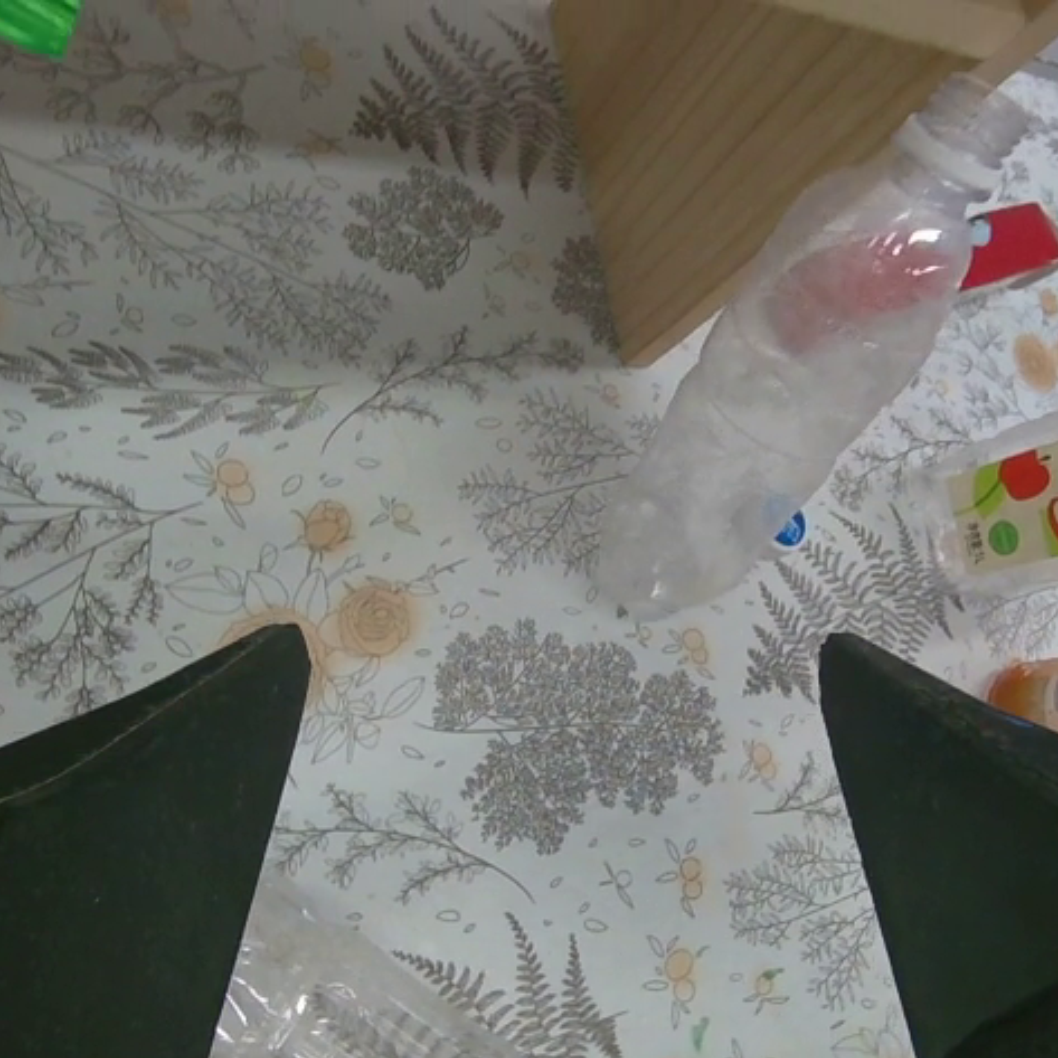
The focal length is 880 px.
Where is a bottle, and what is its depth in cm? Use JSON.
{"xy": [833, 323], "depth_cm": 25.8}
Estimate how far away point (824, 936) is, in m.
0.382
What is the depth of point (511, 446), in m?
0.372
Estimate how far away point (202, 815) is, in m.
0.110
